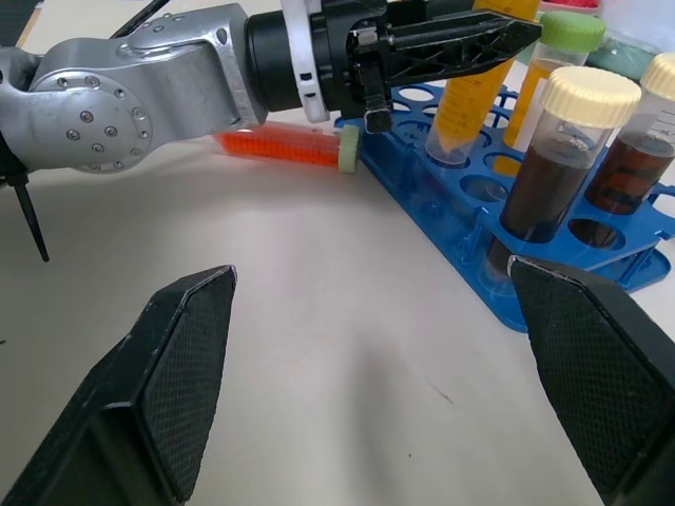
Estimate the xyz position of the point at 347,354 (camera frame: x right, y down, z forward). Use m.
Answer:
(0.008, 0.048, 0.195)

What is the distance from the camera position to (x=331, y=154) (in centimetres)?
29.9

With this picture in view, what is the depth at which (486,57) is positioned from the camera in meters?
0.18

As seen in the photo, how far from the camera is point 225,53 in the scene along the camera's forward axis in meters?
0.19

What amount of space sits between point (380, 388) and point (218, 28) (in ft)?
0.58

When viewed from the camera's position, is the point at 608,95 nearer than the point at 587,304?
No

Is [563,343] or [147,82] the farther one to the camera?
[147,82]

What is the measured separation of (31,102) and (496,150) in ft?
0.84

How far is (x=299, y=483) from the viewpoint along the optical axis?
153 millimetres

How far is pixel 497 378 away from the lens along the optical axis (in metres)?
0.19

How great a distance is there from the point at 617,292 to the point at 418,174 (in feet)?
0.66

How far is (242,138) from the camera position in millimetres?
298

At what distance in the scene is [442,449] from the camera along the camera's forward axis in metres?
0.17

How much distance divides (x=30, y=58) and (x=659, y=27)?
2.341 feet

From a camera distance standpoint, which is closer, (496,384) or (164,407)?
(164,407)

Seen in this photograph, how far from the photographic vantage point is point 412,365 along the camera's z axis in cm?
19.4

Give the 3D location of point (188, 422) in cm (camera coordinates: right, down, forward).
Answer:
(-2.4, 2.9, 7.0)

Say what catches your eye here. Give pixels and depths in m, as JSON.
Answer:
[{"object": "red tube", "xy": [290, 147], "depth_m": 0.299}]
